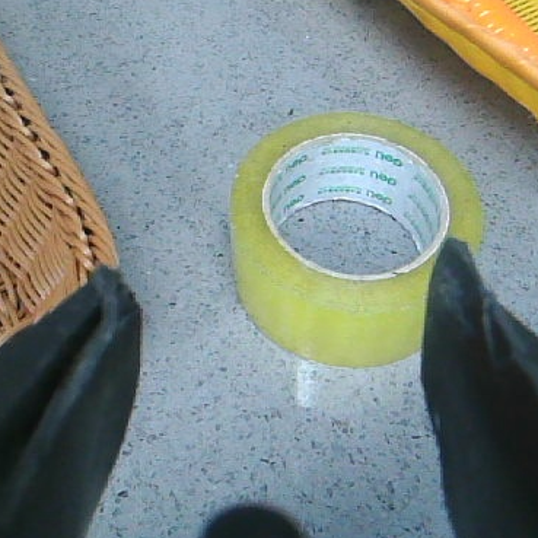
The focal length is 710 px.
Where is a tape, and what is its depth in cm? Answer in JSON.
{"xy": [331, 317], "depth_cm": 28.3}
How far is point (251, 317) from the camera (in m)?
0.32
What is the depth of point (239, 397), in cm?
30.1
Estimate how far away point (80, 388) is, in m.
0.09
